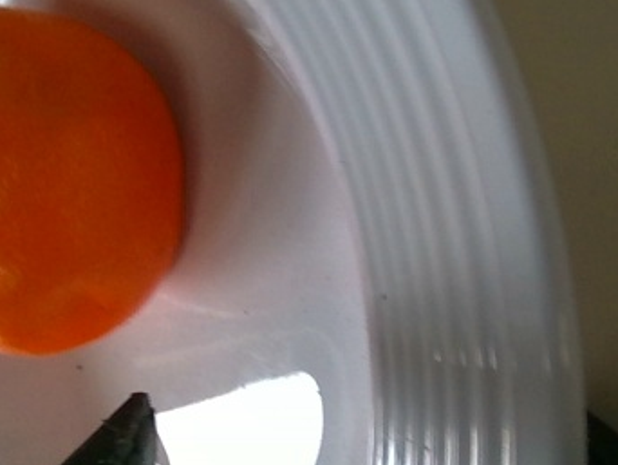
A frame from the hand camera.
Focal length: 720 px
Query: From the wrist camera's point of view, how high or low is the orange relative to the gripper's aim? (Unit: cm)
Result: up: 2.2 cm
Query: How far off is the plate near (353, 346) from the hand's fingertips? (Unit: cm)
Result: ~2.4 cm
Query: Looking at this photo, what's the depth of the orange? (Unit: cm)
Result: ~12.5 cm
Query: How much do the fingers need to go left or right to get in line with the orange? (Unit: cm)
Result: left: 5.5 cm
